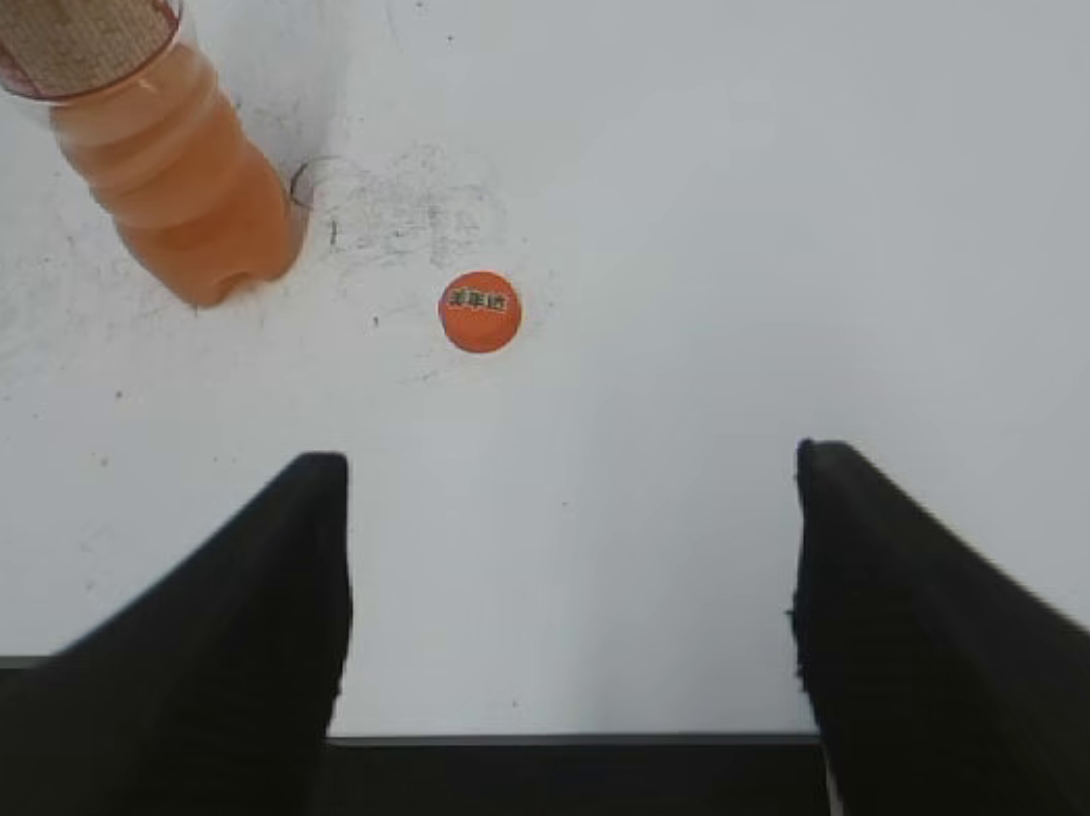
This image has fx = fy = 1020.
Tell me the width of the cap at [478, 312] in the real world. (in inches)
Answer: 1.2 in
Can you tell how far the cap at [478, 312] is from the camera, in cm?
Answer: 36.5 cm
